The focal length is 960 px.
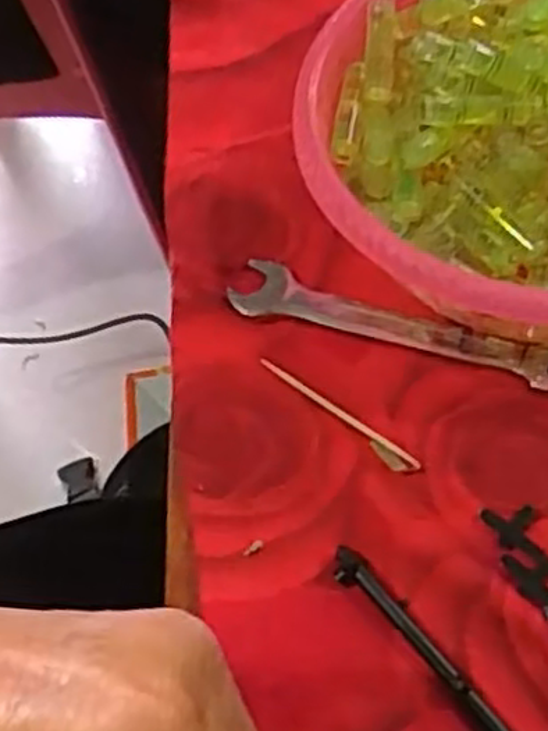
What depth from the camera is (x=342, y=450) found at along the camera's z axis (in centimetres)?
29.3

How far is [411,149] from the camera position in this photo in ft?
0.997

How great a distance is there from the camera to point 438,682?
26.0 cm

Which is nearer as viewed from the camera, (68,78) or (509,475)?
(509,475)

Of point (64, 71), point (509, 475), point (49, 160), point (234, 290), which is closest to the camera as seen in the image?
point (509, 475)

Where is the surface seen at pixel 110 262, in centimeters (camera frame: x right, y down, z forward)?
(-16.4, -10.5, 98.2)

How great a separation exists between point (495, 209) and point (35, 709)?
0.695ft

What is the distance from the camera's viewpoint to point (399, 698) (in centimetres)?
26.0

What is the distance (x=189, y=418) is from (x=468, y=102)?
13.5 centimetres

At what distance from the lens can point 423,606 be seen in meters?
0.271

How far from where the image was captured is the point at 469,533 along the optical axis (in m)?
0.280

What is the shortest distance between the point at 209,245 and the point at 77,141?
28.70 inches

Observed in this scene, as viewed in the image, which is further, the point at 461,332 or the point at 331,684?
the point at 461,332

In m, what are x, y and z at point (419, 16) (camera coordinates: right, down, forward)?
(0.051, -0.124, 0.329)

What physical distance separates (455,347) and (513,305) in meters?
0.050

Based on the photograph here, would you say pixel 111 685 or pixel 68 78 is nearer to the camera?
pixel 111 685

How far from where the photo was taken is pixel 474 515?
283 millimetres

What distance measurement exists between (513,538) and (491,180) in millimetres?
113

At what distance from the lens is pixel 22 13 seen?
60.5 cm

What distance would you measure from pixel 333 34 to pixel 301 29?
7.2 cm

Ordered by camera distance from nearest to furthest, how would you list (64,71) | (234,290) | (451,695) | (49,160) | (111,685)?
(111,685) < (451,695) < (234,290) < (64,71) < (49,160)

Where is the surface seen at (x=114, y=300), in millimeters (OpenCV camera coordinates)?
(-156, -66, 960)

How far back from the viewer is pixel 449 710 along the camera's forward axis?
0.842ft
